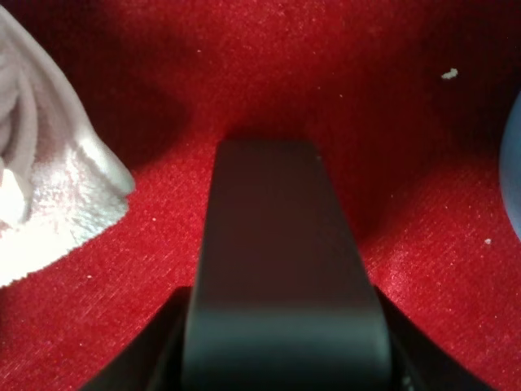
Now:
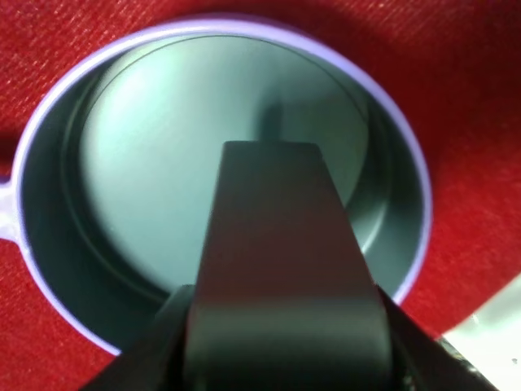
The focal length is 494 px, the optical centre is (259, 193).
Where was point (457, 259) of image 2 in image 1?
out of view
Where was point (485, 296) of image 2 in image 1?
out of view
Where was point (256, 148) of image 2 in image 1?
moved
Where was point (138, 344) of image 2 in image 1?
on the gripper
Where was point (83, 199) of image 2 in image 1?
out of view
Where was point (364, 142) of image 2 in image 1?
out of view
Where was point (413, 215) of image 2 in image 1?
out of view
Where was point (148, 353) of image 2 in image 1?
on the gripper
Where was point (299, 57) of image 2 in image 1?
out of view
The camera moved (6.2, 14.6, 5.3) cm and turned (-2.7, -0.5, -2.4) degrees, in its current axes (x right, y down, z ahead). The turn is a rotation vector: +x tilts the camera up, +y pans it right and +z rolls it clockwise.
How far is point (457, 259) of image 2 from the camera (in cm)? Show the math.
In image 1: out of view, so can't triangulate
Depth ≈ 22.9 cm
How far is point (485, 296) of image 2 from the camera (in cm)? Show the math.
In image 1: out of view, so can't triangulate
Depth ≈ 23.9 cm
